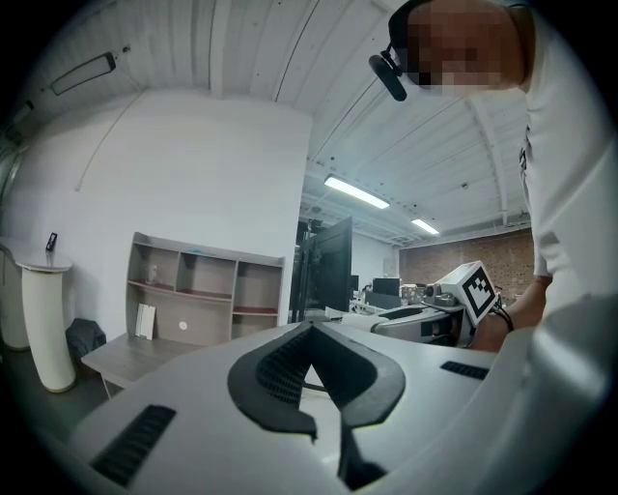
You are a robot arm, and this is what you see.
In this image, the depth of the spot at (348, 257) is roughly 105.9 centimeters.
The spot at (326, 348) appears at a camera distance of 8.5 centimeters.
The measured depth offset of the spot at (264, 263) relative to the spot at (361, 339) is 71.3 centimeters.
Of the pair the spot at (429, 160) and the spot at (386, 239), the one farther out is the spot at (386, 239).
